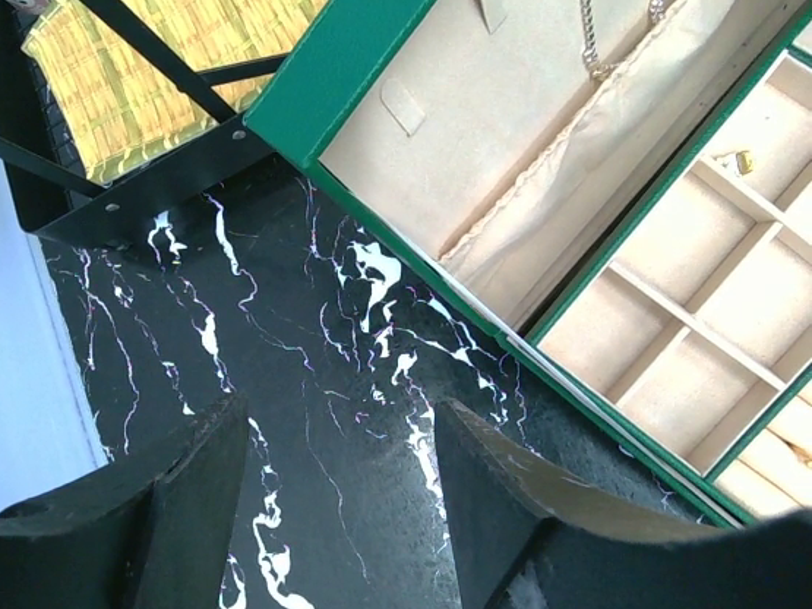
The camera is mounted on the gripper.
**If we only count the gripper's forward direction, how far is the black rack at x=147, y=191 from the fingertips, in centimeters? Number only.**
21.6

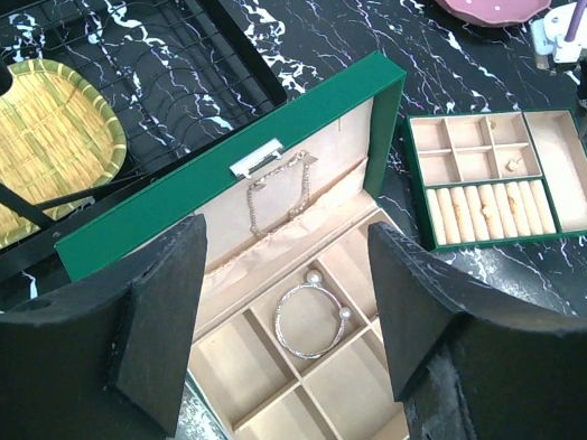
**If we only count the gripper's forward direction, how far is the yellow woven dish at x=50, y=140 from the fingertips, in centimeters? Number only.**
22.8

